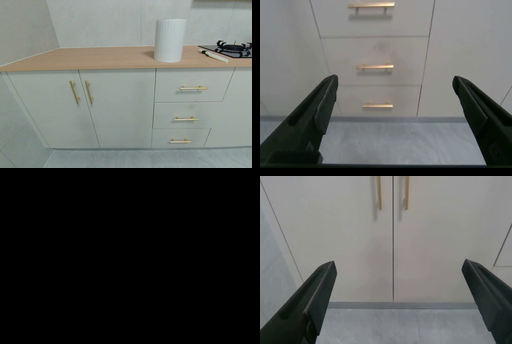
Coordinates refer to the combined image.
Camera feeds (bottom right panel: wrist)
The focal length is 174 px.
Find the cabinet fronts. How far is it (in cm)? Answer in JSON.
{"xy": [431, 239], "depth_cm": 62.8}
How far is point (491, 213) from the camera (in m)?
0.563
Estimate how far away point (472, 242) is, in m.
0.634
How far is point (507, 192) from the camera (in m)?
0.520
